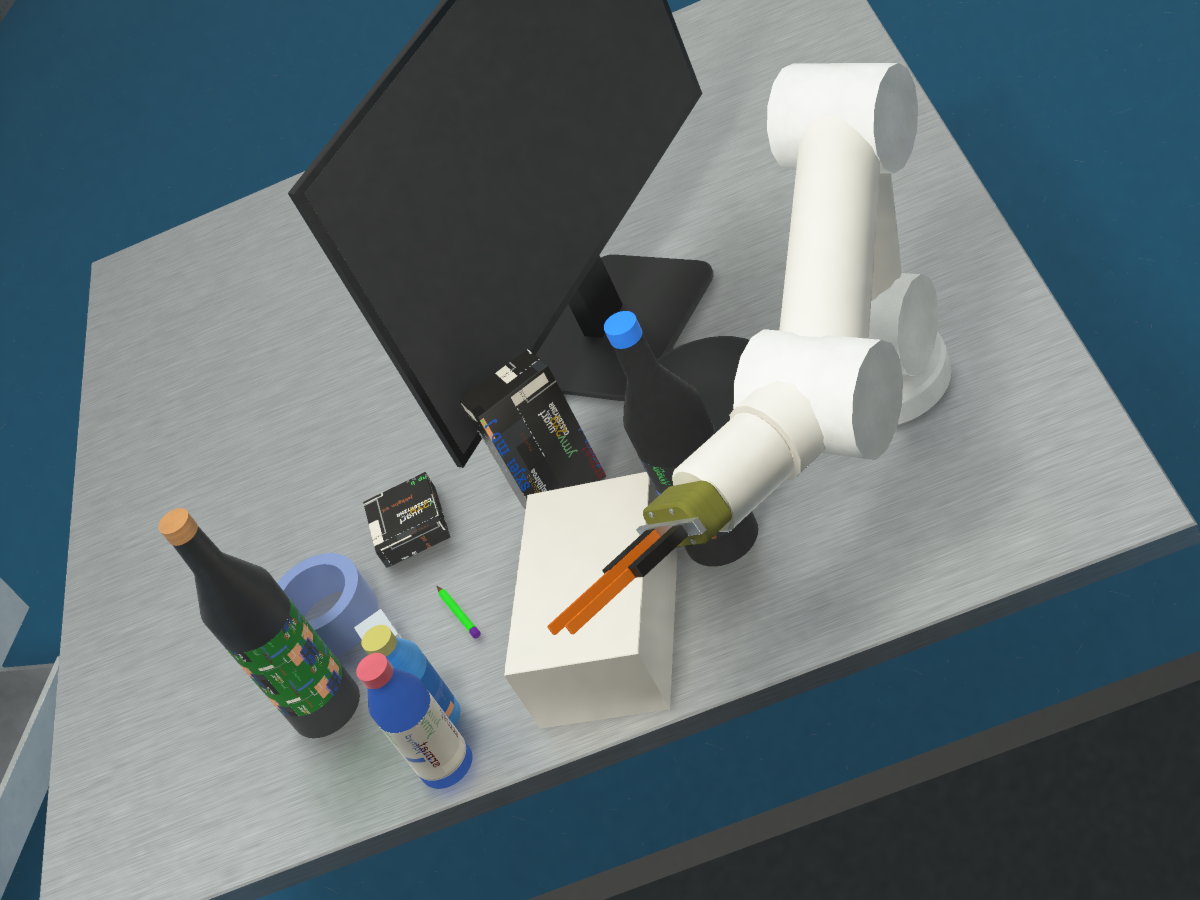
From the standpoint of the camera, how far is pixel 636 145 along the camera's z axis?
191.9 centimetres

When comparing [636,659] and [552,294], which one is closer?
[636,659]

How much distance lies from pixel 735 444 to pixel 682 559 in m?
0.36

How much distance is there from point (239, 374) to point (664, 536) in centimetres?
100.8

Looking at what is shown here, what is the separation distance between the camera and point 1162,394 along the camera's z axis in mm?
2559

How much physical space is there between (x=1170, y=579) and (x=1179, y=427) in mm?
284

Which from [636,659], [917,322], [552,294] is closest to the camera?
[636,659]

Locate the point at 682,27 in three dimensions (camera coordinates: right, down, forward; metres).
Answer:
(0.115, -0.588, 2.333)

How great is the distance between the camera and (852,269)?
1.43 metres

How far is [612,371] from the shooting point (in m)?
1.88

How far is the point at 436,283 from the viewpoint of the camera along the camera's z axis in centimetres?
165.1

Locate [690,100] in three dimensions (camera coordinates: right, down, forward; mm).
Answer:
(108, -418, 2005)

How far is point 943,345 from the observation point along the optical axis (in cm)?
169.4

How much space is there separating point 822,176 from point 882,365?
210 millimetres

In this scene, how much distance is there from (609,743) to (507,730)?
0.363 feet

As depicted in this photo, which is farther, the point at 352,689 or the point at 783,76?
the point at 352,689

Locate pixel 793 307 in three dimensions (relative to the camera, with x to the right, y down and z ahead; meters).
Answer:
(0.164, -0.121, 1.421)

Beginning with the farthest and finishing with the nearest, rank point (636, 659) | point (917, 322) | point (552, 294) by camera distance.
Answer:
point (552, 294) > point (917, 322) > point (636, 659)

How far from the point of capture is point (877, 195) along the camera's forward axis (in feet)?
4.92

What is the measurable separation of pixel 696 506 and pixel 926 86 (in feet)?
7.22

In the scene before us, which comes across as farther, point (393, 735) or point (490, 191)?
point (490, 191)

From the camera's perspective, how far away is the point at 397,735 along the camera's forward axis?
1.52m

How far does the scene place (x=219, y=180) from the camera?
4018mm
